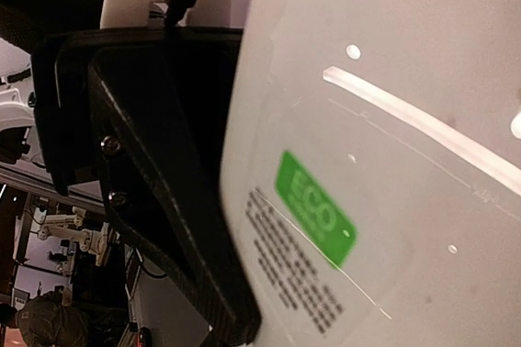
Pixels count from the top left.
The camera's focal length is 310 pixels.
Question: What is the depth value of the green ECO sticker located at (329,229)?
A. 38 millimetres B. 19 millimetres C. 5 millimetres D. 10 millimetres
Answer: A

